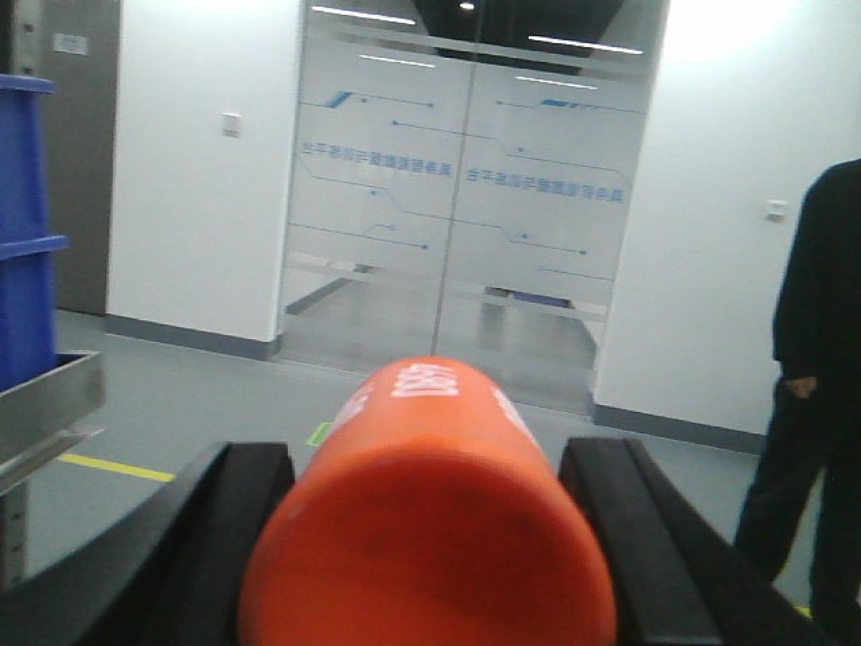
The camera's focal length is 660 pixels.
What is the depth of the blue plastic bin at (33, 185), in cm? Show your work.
Real span ≈ 33.4 cm
Edges: (33, 78), (33, 377)
Span in the image = 377 − 78 = 299 px
Depth = focal length × real span / span in the image = 660 × 33.4 / 299 = 73.7 cm
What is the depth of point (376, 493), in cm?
8.3
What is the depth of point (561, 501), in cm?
8.4
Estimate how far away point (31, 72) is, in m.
0.81
